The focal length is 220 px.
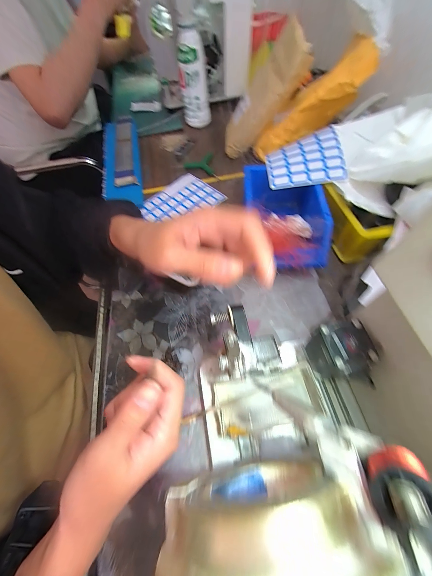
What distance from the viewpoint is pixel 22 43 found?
0.451 meters

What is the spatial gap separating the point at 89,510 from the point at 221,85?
928 millimetres

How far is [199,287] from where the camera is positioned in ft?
1.204

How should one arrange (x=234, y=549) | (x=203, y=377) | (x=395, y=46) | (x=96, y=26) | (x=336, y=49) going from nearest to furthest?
(x=234, y=549) < (x=203, y=377) < (x=395, y=46) < (x=336, y=49) < (x=96, y=26)

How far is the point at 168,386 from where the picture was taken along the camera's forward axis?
176mm

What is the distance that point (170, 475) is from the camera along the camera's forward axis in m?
0.252

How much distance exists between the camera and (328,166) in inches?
14.44

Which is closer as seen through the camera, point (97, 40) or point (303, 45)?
point (303, 45)

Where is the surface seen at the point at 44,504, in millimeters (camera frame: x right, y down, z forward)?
(-162, 204, 211)

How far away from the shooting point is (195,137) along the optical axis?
1.987ft

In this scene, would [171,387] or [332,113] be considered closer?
[171,387]

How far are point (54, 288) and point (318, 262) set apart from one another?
0.387 metres

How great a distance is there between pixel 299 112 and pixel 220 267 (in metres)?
0.451

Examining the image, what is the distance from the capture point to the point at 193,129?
24.36 inches

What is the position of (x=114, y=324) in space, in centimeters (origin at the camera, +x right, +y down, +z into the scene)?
(-15.7, 5.6, 34.5)

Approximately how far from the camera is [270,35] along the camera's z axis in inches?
29.00

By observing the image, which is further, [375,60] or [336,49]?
[336,49]

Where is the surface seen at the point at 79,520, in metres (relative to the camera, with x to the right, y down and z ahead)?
(-0.091, 0.155, 0.149)

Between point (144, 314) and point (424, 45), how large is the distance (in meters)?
0.607

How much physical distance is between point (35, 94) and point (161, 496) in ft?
2.580

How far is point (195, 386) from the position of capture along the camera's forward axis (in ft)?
0.965

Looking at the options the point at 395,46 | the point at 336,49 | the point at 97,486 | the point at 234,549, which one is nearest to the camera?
the point at 234,549

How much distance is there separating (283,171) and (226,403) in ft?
1.190
